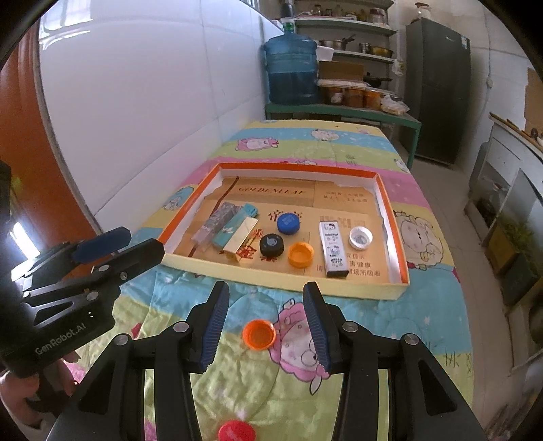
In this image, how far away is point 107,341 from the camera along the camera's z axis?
17.1 centimetres

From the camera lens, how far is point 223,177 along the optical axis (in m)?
0.400

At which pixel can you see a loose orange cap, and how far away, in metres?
(259, 333), 0.184 metres

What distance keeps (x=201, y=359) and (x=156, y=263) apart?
87 millimetres

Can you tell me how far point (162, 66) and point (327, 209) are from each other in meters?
0.417

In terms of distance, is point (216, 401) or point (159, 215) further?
point (159, 215)

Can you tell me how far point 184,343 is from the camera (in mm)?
69

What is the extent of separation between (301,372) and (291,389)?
18 mm

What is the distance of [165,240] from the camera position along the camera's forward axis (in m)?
0.258

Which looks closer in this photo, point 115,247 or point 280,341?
point 115,247

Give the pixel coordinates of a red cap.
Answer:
(236,430)

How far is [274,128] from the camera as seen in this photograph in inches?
24.99

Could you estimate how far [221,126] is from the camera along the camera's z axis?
1.811ft

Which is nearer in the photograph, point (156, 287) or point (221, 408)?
point (221, 408)

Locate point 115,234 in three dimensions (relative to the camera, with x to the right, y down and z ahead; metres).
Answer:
(-0.134, 0.002, 0.148)

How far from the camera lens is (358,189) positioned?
1.096 ft

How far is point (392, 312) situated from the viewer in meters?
0.183

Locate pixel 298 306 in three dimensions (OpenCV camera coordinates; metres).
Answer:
(0.031, 0.076, 0.204)

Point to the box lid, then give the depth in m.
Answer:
(394, 217), 0.238 m

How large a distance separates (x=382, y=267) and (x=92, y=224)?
40.1 cm
